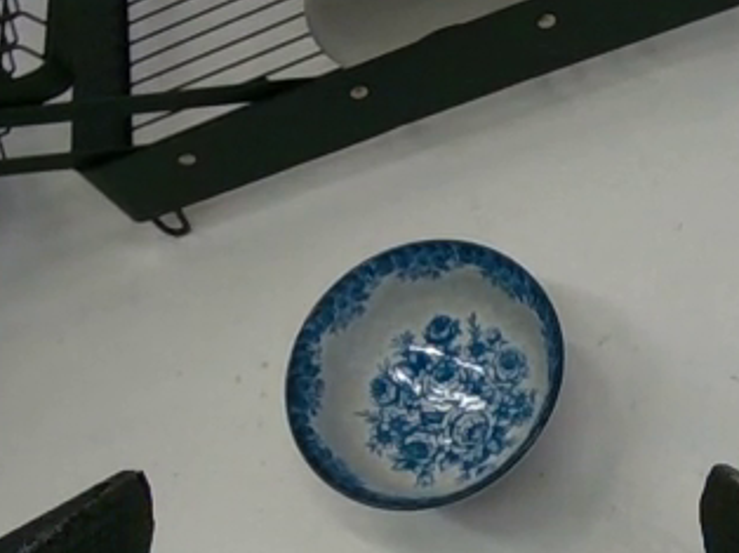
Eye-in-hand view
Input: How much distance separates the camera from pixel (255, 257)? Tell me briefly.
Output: About 50.8 cm.
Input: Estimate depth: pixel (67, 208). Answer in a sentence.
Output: It's 58.1 cm away.
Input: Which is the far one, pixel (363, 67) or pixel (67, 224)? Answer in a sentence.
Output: My answer is pixel (67, 224).
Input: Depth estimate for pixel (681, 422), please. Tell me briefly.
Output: 38.1 cm, roughly.
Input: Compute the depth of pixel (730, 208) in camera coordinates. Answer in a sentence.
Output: Pixel (730, 208) sits about 41.9 cm away.
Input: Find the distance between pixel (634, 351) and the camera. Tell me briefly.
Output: 40.3 cm or so.
